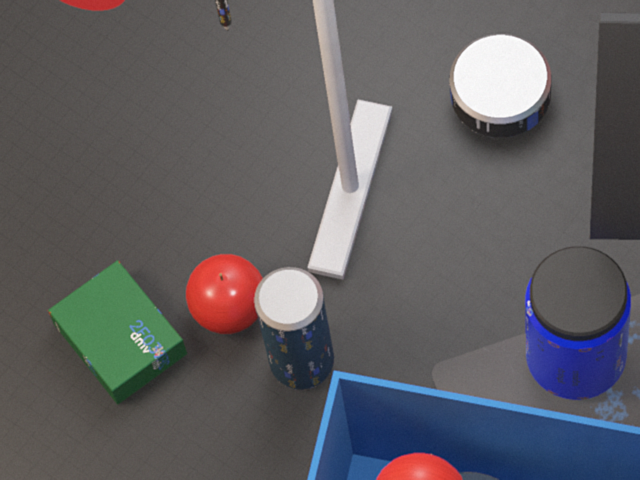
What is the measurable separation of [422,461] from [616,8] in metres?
0.528

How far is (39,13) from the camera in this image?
231.7 centimetres

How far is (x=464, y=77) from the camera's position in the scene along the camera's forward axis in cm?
222.1

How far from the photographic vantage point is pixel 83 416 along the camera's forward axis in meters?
2.158

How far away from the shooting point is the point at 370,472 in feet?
6.936

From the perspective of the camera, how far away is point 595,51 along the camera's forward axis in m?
2.261

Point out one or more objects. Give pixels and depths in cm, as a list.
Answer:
- can [295,327]: 203.4 cm

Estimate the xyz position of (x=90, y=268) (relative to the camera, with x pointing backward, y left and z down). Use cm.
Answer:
(-221.2, 19.1, 2.4)

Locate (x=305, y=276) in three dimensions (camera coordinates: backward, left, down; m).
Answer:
(-2.048, 0.011, 0.028)

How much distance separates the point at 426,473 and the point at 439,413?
3.03 inches

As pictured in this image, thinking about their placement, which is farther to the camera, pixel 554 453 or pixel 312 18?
pixel 312 18

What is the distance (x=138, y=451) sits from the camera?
214.2 centimetres

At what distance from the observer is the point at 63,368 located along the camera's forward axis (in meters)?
2.177

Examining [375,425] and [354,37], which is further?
[354,37]

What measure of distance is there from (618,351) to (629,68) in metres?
0.317

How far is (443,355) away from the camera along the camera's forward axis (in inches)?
84.92

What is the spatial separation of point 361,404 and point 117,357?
237mm
